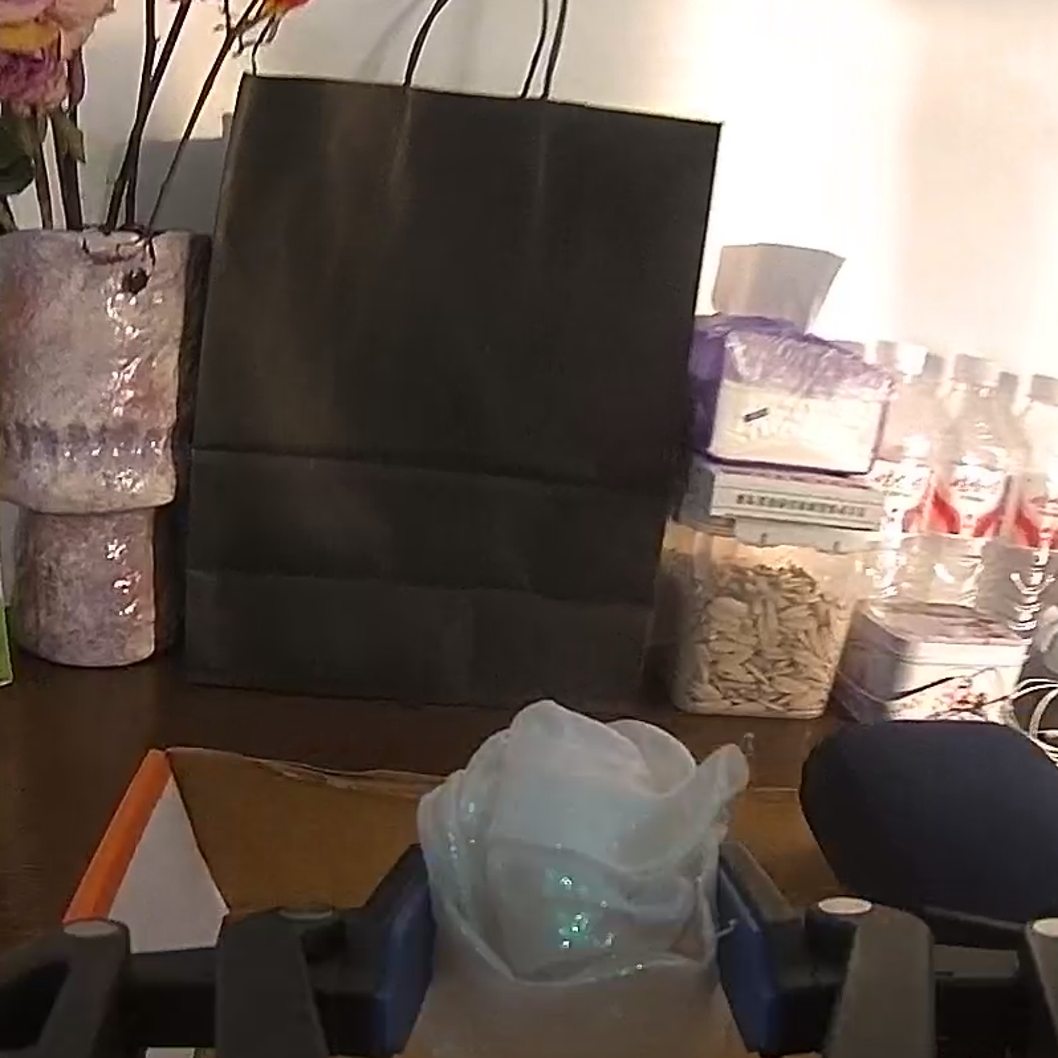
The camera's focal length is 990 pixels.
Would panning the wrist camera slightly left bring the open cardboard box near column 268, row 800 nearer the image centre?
yes

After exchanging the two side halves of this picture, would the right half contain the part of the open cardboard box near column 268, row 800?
yes

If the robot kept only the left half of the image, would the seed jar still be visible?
no

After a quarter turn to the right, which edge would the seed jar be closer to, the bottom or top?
bottom

